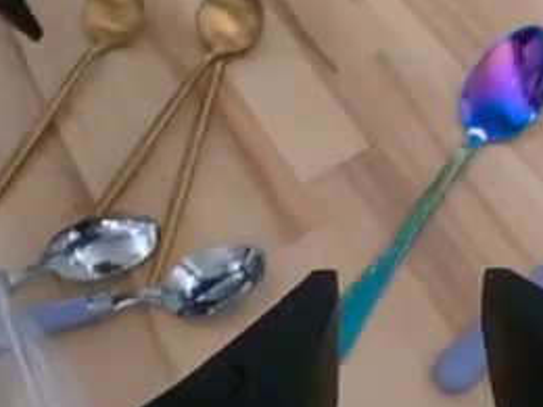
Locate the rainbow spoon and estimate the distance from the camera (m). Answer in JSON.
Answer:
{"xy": [485, 128], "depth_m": 0.335}

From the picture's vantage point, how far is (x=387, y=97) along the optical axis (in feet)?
1.187

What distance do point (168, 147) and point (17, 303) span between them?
0.104 meters

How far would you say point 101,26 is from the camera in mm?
392

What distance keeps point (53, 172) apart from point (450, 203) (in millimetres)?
204

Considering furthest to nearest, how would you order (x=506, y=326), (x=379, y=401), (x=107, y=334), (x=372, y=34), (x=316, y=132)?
(x=372, y=34)
(x=316, y=132)
(x=107, y=334)
(x=379, y=401)
(x=506, y=326)

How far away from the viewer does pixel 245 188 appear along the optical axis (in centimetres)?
34.6

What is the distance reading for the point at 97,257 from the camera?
331mm

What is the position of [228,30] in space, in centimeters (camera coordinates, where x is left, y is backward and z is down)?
(2.3, -37.7, -9.6)

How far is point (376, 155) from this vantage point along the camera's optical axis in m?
0.345

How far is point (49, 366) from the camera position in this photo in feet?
1.033

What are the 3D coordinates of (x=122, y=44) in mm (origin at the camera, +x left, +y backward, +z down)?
(84, -400, -92)

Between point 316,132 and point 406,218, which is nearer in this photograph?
point 406,218

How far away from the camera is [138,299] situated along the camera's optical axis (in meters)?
0.321

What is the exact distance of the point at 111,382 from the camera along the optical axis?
30.8cm

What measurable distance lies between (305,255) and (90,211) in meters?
0.111

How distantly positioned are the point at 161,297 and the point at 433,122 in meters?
0.163

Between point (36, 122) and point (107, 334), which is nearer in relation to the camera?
point (107, 334)
